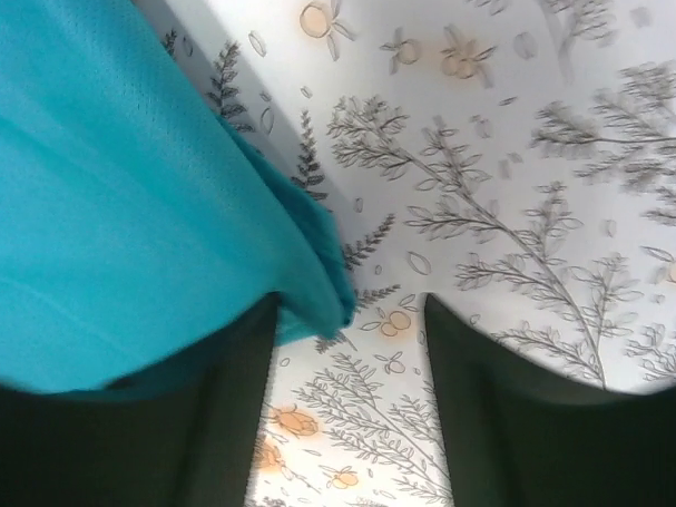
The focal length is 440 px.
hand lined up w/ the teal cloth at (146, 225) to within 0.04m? no
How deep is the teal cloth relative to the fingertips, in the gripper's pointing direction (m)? 0.022
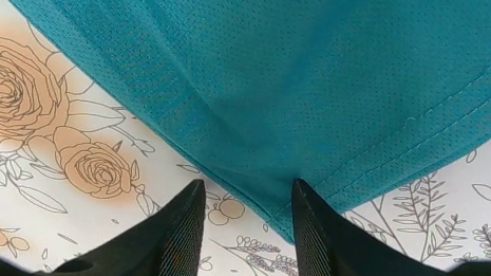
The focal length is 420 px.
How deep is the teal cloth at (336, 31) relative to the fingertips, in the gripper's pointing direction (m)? 0.019
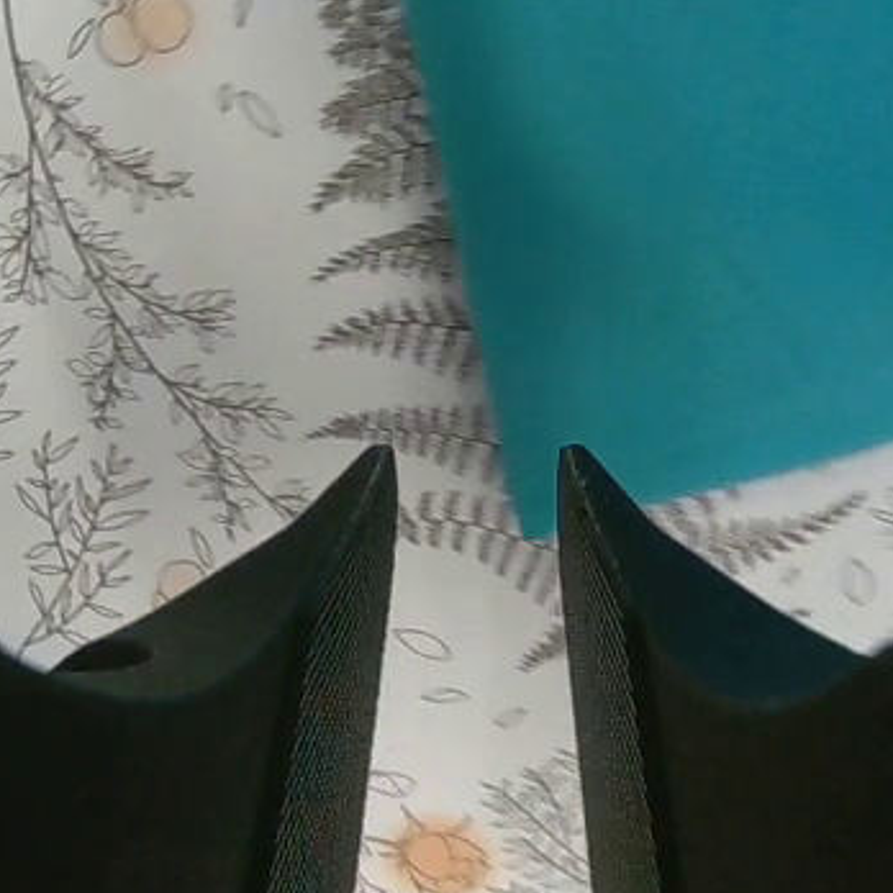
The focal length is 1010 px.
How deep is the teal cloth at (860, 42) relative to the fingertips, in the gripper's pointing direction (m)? 0.065
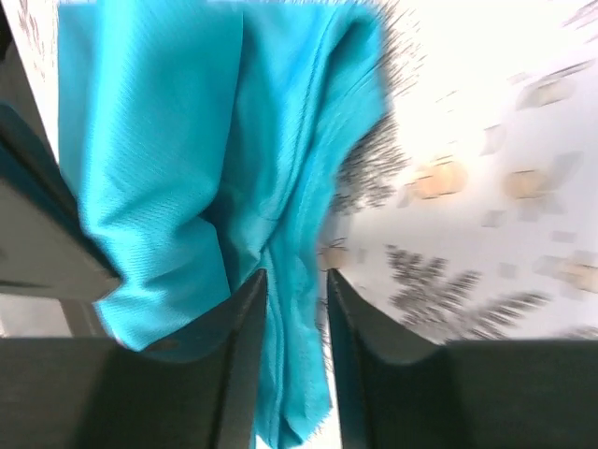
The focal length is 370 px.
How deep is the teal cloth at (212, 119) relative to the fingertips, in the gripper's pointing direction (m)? 0.032
